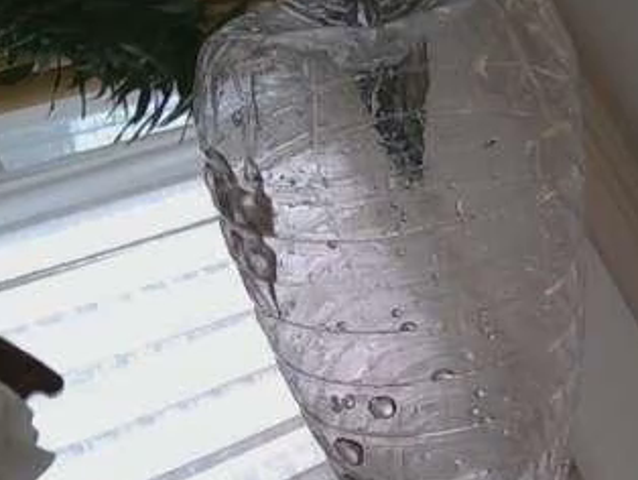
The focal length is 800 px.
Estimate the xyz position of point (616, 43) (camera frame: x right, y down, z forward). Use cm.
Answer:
(80.9, -53.3, 214.5)

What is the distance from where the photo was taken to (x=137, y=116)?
254.4cm

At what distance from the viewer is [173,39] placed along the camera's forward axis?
2263 millimetres

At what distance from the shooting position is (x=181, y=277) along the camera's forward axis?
2.779 metres

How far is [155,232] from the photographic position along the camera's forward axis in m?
2.845

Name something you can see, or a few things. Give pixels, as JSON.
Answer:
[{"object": "bottle", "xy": [399, 255]}]

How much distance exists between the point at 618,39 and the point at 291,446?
62.21 inches

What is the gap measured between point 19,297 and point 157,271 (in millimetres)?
428

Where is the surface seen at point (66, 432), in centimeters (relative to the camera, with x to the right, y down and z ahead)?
(-76.0, 58.8, 247.8)

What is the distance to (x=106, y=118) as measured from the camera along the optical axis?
302.8cm

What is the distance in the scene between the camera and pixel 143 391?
8.461ft

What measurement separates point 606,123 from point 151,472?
1.709m

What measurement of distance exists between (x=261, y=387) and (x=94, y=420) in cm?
52.2

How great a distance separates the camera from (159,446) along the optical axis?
8.231 feet

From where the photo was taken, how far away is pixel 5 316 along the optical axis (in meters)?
2.604
